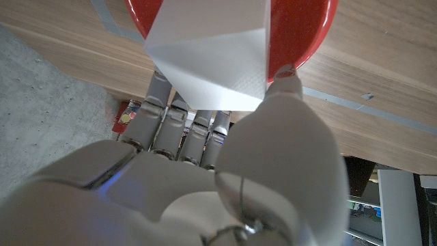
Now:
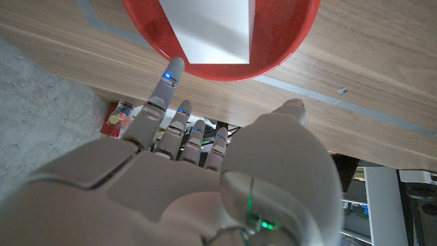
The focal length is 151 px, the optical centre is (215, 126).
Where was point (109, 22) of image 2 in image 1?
[126, 26]
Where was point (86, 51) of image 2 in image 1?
[101, 54]
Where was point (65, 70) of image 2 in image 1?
[80, 71]
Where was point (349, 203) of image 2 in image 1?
[360, 205]
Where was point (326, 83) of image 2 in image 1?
[350, 88]
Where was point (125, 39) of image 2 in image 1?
[141, 44]
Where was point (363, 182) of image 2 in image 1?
[377, 184]
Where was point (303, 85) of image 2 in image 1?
[324, 89]
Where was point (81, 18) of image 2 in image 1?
[98, 23]
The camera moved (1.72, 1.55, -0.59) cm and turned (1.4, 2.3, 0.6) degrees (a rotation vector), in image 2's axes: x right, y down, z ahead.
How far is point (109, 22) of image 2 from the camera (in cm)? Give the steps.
Same point in image 1: (126, 26)
Lens distortion: small, but non-square pixels can throw off triangulation
Depth ≈ 22.6 cm
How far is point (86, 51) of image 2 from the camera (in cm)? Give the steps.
Same point in image 1: (101, 54)
Lens distortion: small, but non-square pixels can throw off triangulation
Depth ≈ 30.1 cm
